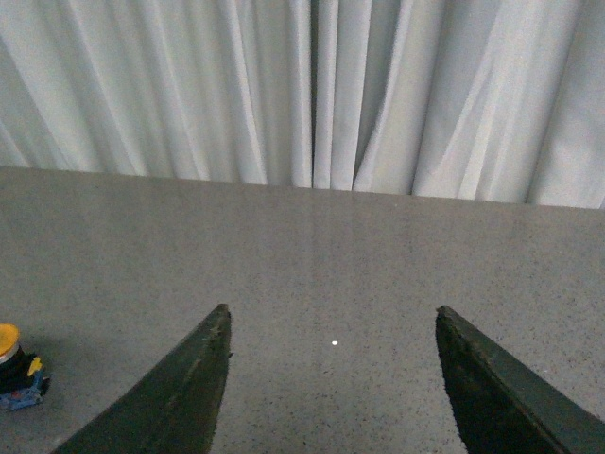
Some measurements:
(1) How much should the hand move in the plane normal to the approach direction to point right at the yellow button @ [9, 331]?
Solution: Go 25.9 cm to the left and 16.4 cm down.
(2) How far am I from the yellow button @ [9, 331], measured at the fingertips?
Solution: I'd put it at 34.5 cm.
